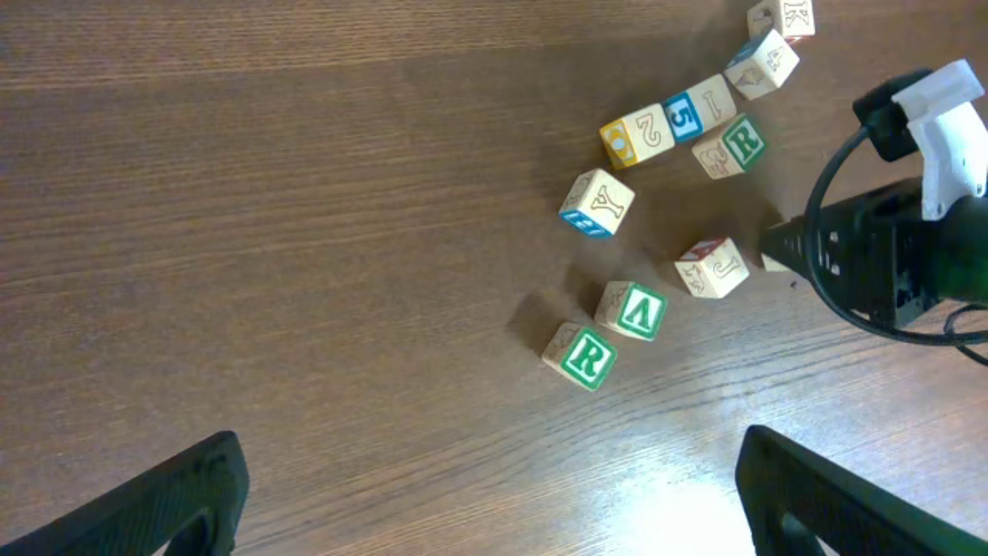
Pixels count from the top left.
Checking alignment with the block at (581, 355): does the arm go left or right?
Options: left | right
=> right
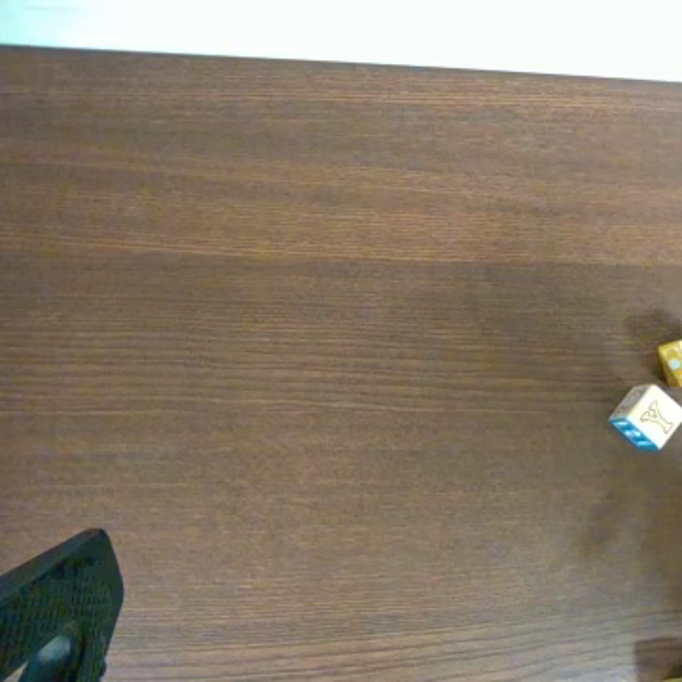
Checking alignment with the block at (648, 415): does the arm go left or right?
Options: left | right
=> right
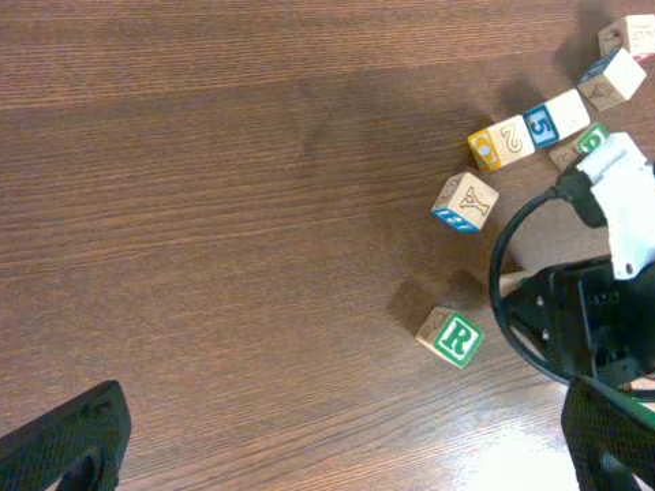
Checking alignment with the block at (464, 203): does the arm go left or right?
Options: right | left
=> right
